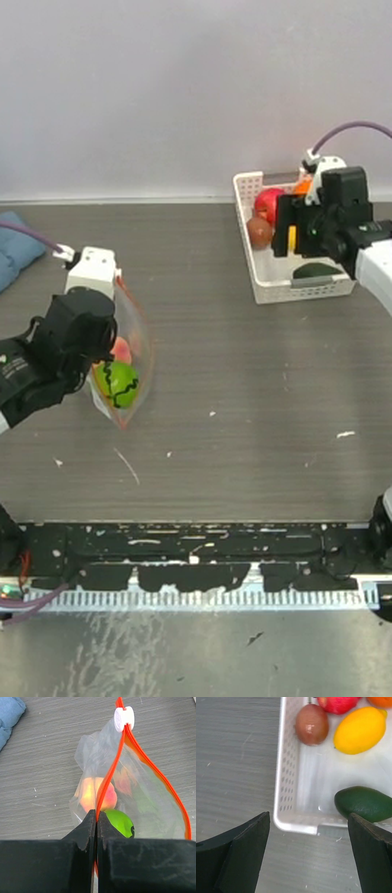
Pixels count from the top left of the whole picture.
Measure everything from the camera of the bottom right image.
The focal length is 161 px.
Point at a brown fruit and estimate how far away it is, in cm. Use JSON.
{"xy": [312, 724], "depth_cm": 25.2}
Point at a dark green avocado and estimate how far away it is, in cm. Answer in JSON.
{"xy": [366, 804], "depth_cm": 23.2}
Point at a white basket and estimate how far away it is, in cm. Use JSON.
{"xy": [284, 758], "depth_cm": 24.3}
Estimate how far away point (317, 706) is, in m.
0.260
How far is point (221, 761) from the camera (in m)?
0.341
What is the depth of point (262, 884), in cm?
32.0
